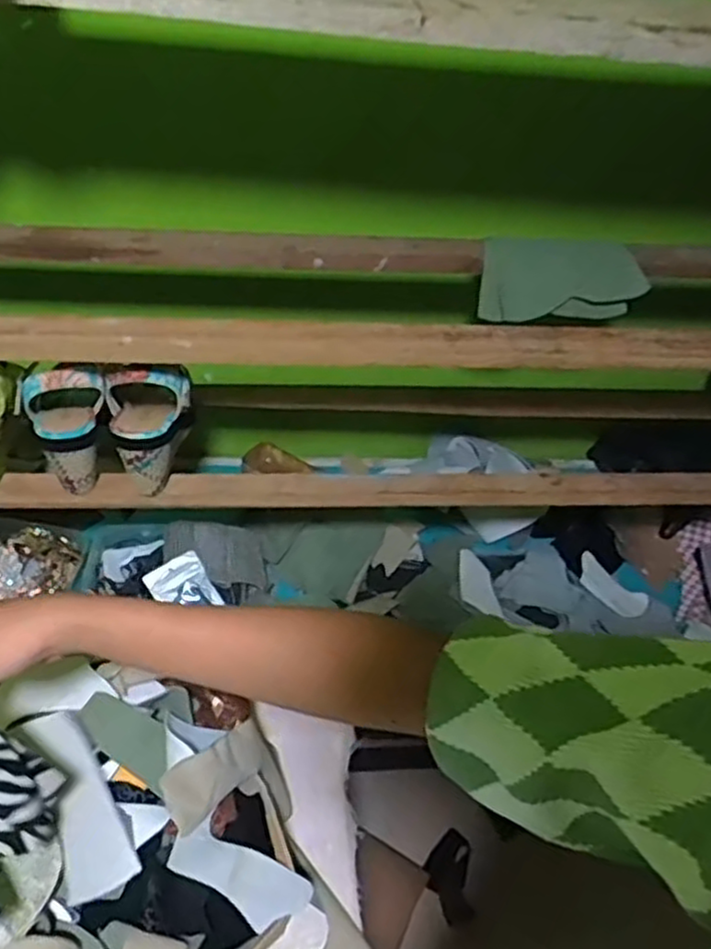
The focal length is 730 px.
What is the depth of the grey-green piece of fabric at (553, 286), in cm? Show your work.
Edges: (479, 282), (649, 282)
Real size ≈ 18.1 cm
Size in the image = 649 - 479 = 170 px
Depth = focal length * real size / size in the image = 730 * 18.1 / 170 = 77.7 cm
